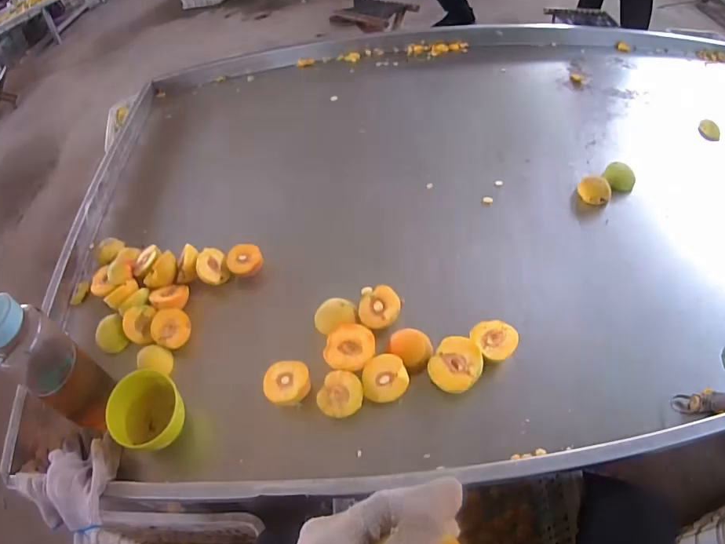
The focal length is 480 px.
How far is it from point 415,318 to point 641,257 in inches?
15.43

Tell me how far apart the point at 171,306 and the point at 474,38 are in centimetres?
100.6

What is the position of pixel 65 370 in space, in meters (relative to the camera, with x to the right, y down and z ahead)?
(-0.401, 0.127, 0.550)

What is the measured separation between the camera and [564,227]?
29.55 inches

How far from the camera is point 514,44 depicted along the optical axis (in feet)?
3.818

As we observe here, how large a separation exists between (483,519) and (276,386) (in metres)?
0.505

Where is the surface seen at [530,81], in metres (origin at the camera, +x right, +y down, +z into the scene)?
(0.399, -0.462, 1.045)

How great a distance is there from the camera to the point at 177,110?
3.724 ft

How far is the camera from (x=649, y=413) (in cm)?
53.4

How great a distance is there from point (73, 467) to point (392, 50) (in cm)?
116.3

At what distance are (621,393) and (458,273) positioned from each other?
299 mm

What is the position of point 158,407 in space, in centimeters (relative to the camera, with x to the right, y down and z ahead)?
(-28.6, 18.6, 61.2)

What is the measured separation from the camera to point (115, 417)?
0.574 meters

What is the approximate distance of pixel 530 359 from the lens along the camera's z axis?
0.605 m

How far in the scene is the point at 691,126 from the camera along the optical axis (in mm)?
916

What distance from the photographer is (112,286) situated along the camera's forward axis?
0.729 m

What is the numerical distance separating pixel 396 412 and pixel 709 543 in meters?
0.604

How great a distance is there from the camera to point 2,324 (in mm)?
455
